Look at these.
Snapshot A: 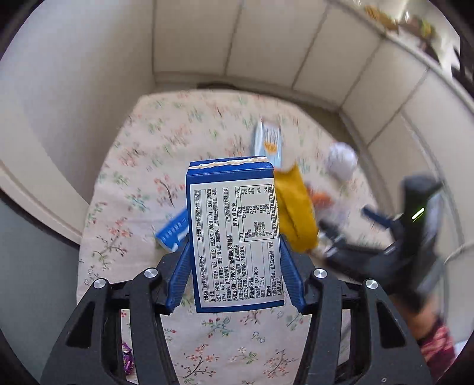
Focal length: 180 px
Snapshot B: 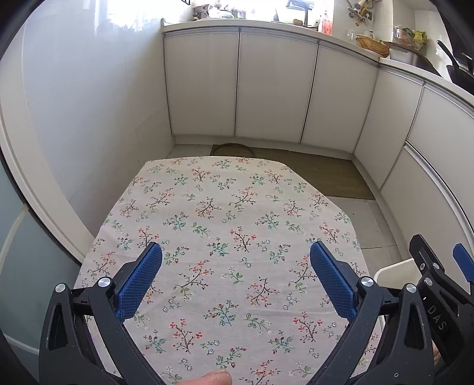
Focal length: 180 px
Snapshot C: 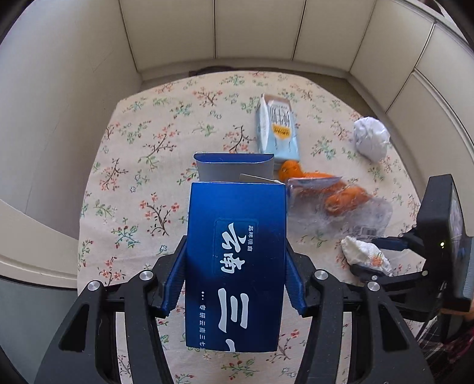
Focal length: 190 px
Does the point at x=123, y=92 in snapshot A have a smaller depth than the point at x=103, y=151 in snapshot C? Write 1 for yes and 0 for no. 0
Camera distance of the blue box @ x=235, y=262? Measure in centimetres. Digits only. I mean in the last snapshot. 9.5
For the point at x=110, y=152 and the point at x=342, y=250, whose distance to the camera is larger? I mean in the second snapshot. point at x=110, y=152
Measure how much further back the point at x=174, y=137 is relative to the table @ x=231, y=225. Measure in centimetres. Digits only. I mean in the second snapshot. 71.4
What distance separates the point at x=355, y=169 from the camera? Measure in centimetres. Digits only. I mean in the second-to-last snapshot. 103.1
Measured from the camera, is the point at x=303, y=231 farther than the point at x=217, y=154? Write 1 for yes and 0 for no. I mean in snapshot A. 0
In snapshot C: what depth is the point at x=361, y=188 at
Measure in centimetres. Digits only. 20.2
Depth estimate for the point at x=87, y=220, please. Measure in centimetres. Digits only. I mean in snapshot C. 20.3
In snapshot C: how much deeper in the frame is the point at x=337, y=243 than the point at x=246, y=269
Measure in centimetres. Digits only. 11.6
